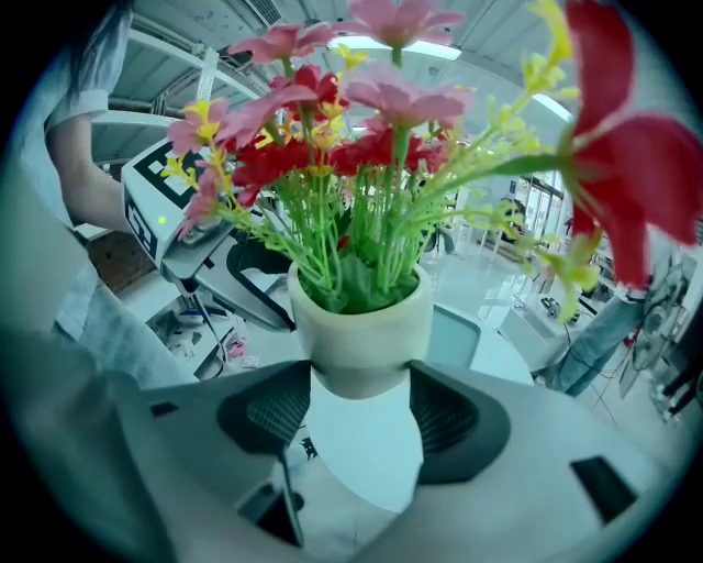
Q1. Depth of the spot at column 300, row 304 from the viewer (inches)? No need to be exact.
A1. Maybe 3in.

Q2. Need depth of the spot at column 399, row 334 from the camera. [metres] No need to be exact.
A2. Depth: 0.08m.

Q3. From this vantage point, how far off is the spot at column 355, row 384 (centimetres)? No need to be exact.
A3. It's about 9cm away.

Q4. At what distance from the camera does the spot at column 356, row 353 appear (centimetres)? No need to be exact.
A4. Close to 8cm.

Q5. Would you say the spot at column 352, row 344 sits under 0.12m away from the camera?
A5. Yes.

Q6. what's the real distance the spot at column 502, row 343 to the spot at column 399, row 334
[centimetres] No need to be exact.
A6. ~47cm

